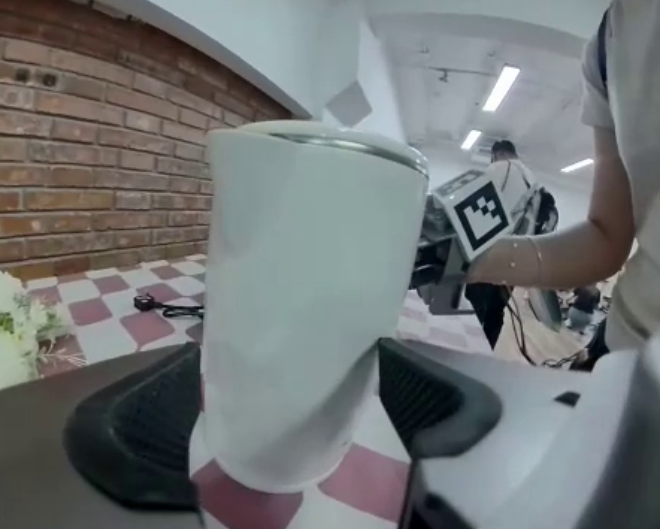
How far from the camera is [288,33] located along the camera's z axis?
645 millimetres

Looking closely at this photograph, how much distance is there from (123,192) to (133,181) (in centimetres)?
4.4

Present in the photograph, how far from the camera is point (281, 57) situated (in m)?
0.664

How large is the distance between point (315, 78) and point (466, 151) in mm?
5023

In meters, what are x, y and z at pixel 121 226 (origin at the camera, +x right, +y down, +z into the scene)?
(-0.583, -0.094, 0.468)

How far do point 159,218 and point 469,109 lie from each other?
4.573 meters

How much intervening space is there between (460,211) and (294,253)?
198 millimetres

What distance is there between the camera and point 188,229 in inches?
27.36

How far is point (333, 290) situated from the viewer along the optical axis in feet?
0.240

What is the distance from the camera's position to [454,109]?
3.220 meters

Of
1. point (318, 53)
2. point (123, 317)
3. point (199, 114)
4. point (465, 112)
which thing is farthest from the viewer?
point (465, 112)

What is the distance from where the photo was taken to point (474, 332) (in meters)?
0.501

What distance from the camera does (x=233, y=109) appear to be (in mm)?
698

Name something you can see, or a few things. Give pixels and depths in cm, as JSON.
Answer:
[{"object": "kettle", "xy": [306, 304], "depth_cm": 7.2}]

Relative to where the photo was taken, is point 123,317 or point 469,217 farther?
point 123,317

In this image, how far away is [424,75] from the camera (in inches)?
95.86

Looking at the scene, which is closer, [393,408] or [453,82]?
[393,408]

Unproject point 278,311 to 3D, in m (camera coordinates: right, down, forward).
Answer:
(-0.016, 0.015, 0.071)
